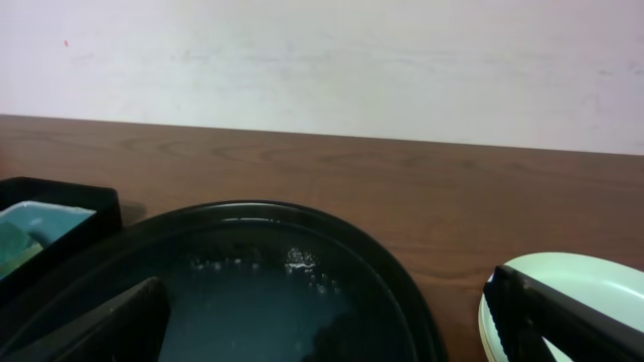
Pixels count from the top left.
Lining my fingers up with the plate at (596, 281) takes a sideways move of 23.9 cm to the right.
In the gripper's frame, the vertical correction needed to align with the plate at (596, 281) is 12.5 cm down.
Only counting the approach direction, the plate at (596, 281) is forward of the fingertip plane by 14.8 cm.
